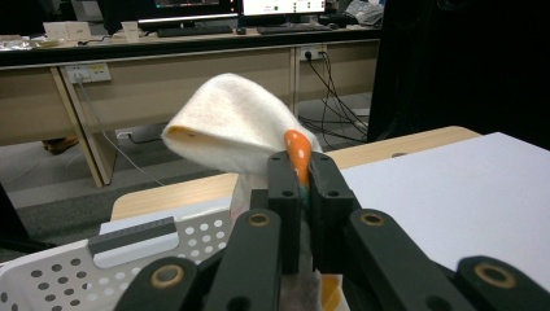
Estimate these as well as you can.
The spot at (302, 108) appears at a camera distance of 2354 millimeters.
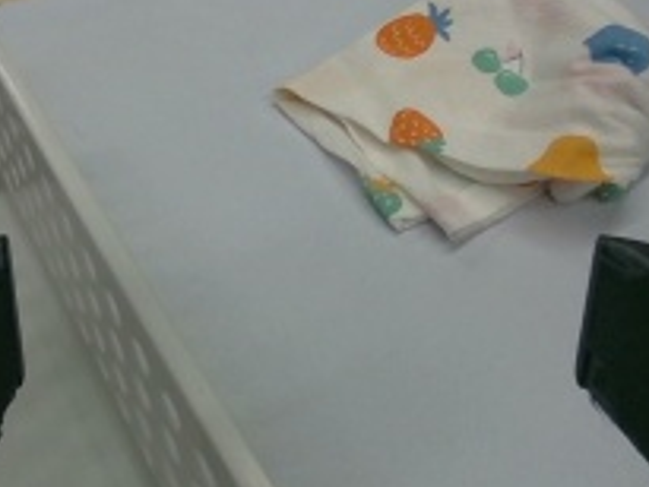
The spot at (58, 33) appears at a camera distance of 347 millimeters.
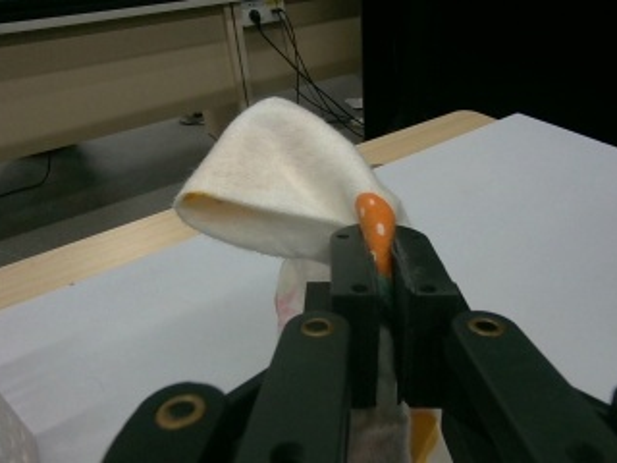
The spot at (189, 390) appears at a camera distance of 63 millimeters.
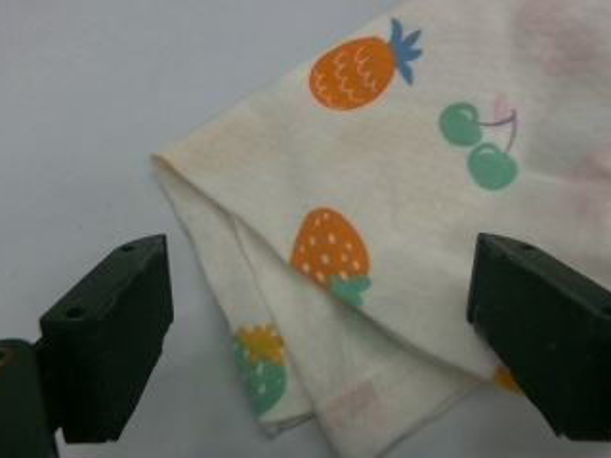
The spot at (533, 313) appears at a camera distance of 75 millimeters.
